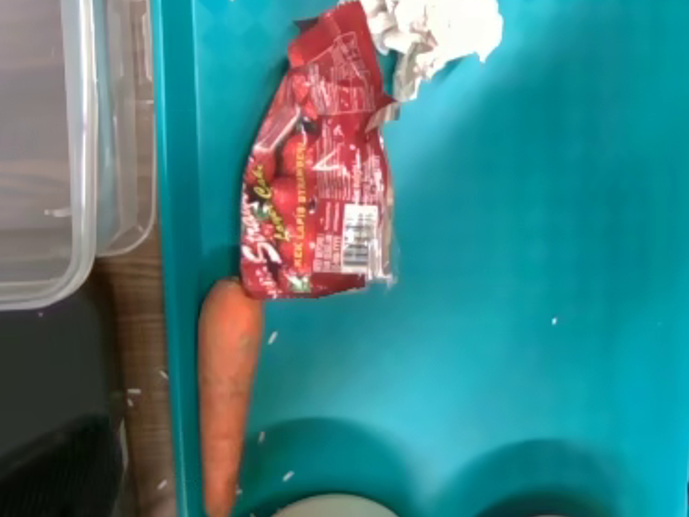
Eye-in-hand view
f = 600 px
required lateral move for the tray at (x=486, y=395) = right
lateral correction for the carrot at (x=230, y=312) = left
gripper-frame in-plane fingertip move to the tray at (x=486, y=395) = 1.7 in right / 6.0 in down
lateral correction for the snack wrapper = left
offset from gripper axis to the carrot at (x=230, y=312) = 3.2 in left / 3.2 in down
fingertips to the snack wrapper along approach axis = 7.5 in
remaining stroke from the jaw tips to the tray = 7.3 in
